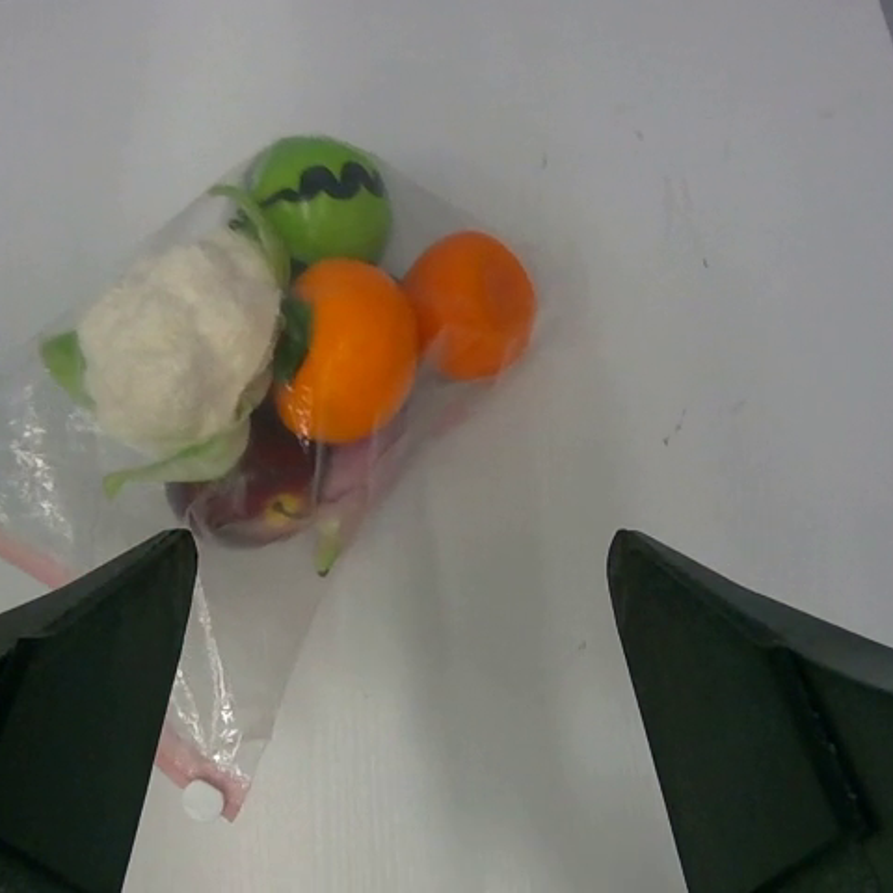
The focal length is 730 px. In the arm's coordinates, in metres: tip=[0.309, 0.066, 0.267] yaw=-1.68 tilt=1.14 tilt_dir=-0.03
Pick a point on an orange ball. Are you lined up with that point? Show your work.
Orange ball: pixel (352, 382)
Spot straight below the gripper: (480, 613)
Gap right in the picture ~ -0.047 m
Gap up in the picture ~ 0.095 m
Picture right, in the arm's axes = (cos(yaw), sin(yaw)) = (cos(-1.68), sin(-1.68)) = (-0.109, -0.994)
Picture up, in the arm's axes = (-sin(yaw), cos(yaw)) = (0.994, -0.109)
Move = gap right * picture right + gap up * picture up = -0.047 * (-0.109, -0.994) + 0.095 * (0.994, -0.109) = (0.100, 0.036) m
Goal = tip + move = (0.309, 0.066) + (0.100, 0.036) = (0.409, 0.102) m
Length of the move = sqrt(0.100**2 + 0.036**2) = 0.106 m
Lined up (within 0.02 m)? 0.106 >= 0.02, so no
